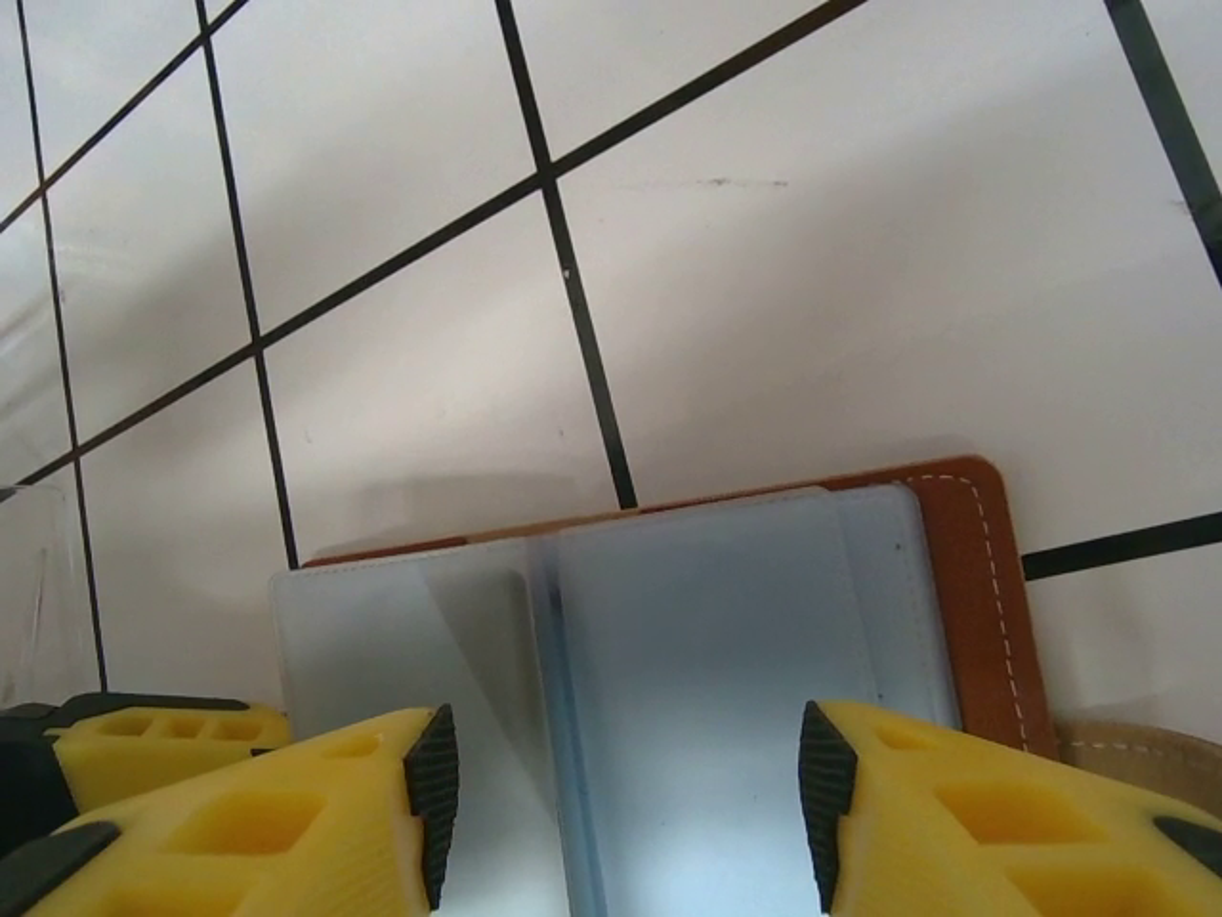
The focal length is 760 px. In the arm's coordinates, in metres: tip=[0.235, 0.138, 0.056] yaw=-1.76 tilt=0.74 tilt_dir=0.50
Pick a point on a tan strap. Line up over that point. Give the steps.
Tan strap: at (1127, 755)
Where the gripper would land: (735, 690)
Offset right in the picture ~ 0.054 m
Offset up in the picture ~ -0.007 m
Picture right, in the arm's axes = (cos(yaw), sin(yaw)) = (cos(-1.76), sin(-1.76)) = (-0.188, -0.982)
Picture up, in the arm's axes = (-sin(yaw), cos(yaw)) = (0.982, -0.188)
Move = offset right * picture right + offset up * picture up = 0.054 * (-0.188, -0.982) + (-0.007) * (0.982, -0.188) = (-0.017, -0.052) m
New position = tip + move = (0.235, 0.138) + (-0.017, -0.052) = (0.218, 0.086) m
Length of the move = sqrt((-0.017)**2 + (-0.052)**2) = 0.055 m
Lined up before the move (within 0.02 m)? 0.055 >= 0.02, so no
